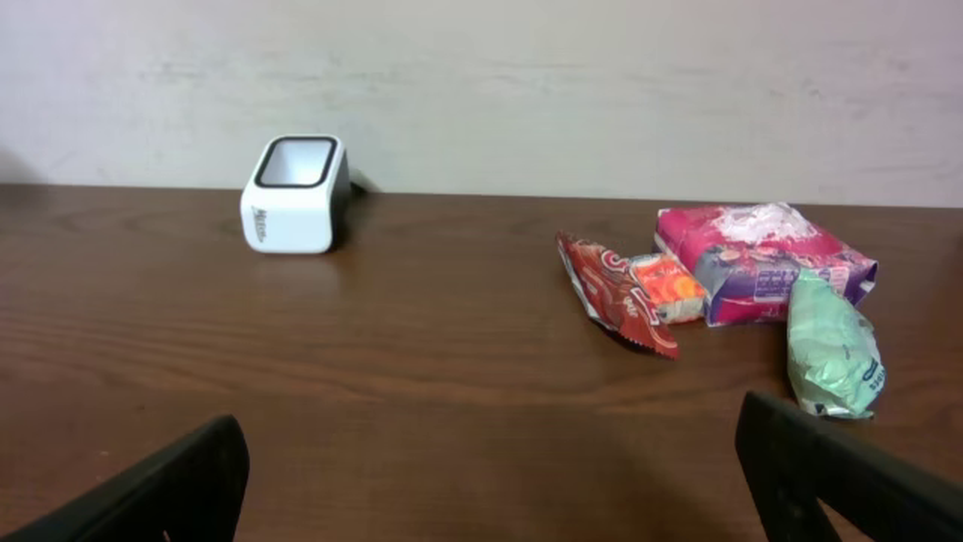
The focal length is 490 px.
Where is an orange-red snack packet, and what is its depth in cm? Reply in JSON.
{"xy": [677, 292], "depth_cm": 38.1}
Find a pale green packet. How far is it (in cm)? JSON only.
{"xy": [837, 374], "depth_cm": 28.7}
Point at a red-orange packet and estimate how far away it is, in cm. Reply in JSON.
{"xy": [613, 298], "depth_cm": 37.4}
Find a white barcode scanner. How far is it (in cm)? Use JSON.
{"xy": [295, 196], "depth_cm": 45.4}
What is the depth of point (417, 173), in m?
0.598
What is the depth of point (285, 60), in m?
0.538
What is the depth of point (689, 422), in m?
0.311
